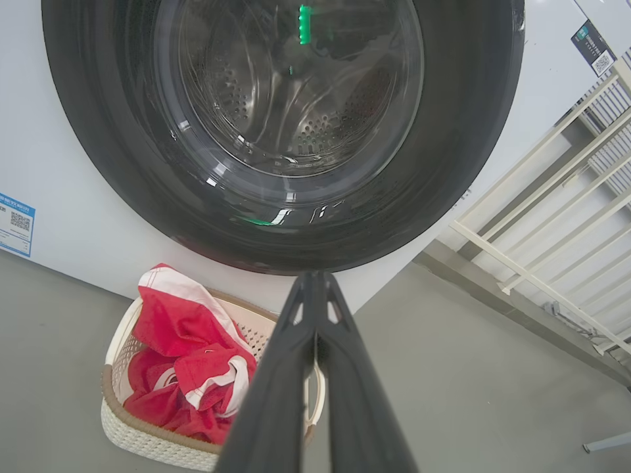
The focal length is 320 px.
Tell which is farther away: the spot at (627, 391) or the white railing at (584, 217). the spot at (627, 391)
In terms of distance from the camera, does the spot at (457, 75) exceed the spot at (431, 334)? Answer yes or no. no
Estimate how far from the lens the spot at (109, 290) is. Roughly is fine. around 563mm
